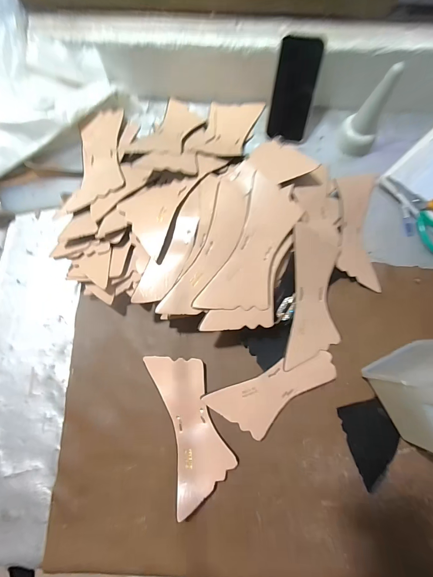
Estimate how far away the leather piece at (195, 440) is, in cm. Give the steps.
Edges: (148, 356), (184, 520)
Actual span parallel to the image plane ≈ 25.2 cm
Apparent span = √((184 − 148)² + (520 − 356)²) = 168 px
Focal length ≈ 300 px
Distance = focal length × actual span ÷ apparent span = 300 × 25.2 ÷ 168 = 45.0 cm
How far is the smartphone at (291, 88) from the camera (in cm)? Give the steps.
Edges: (305, 36), (285, 141)
Actual span parallel to the image plane ≈ 18.7 cm
Apparent span = √((305 − 285)² + (141 − 36)²) = 107 px
Distance = focal length × actual span ÷ apparent span = 300 × 18.7 ÷ 107 = 52.4 cm
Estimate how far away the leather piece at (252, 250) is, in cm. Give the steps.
Edges: (287, 188), (229, 311)
Actual span parallel to the image plane ≈ 20.0 cm
Apparent span = √((287 − 229)² + (311 − 188)²) = 136 px
Distance = focal length × actual span ÷ apparent span = 300 × 20.0 ÷ 136 = 44.1 cm
